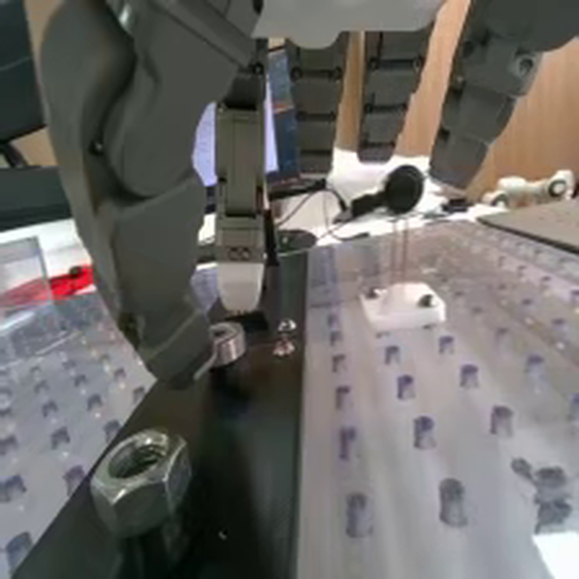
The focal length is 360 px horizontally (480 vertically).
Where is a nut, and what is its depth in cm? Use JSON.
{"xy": [146, 476], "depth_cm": 7.4}
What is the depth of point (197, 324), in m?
0.097
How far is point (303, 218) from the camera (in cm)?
116.9
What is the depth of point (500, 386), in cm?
12.5
